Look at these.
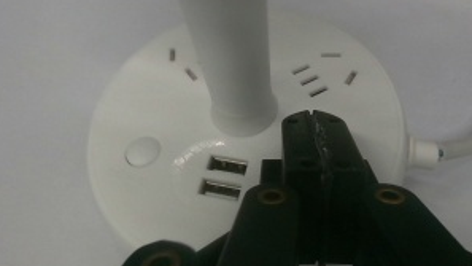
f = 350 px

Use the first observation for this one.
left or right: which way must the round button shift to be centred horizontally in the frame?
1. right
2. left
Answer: 1
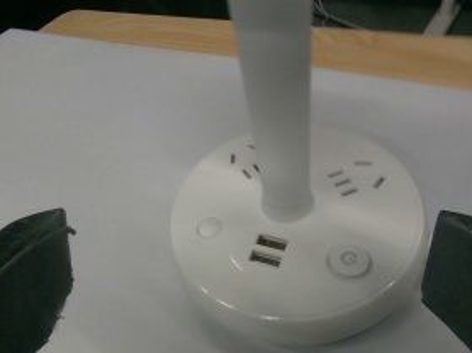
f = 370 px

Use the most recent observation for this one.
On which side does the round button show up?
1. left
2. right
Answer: 2
